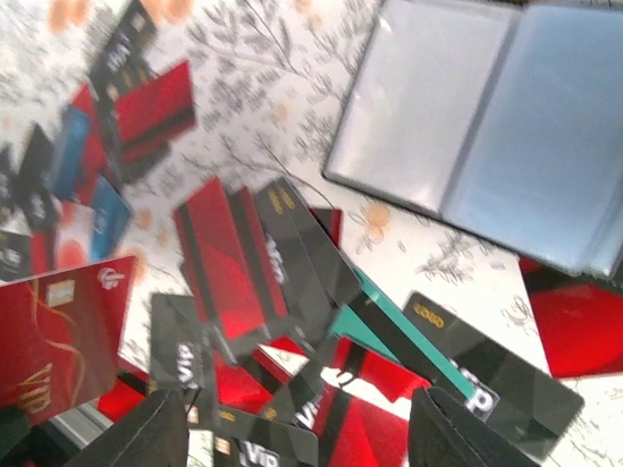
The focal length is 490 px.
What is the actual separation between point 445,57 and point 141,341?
288mm

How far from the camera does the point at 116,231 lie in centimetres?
38.8

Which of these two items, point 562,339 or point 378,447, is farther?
point 378,447

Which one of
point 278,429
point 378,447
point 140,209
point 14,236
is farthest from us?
point 14,236

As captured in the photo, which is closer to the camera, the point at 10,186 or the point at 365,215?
the point at 365,215

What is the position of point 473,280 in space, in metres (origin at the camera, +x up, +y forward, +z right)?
(-0.022, 0.225, 0.074)

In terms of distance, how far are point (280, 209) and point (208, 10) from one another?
159 mm

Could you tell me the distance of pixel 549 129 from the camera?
0.20 m

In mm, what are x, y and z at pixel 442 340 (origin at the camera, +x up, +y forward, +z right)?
(-51, 232, 61)

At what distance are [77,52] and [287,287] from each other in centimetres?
32.3

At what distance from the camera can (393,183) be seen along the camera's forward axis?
23.6 centimetres

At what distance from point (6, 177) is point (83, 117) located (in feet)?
0.53

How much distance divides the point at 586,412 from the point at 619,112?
117 millimetres

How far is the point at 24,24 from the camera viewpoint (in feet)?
1.67

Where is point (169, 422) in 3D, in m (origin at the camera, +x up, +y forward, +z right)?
(-0.033, 0.083, -0.025)

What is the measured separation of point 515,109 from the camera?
203 millimetres

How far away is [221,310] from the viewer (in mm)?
313

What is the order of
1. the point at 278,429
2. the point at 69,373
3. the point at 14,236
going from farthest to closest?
the point at 14,236 > the point at 278,429 > the point at 69,373

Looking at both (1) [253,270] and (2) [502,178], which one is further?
(1) [253,270]

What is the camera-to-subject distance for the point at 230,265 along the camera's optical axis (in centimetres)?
31.0

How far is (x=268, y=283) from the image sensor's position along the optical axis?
11.47 inches

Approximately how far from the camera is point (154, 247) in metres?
0.36

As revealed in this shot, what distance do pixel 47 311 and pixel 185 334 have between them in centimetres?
17.5
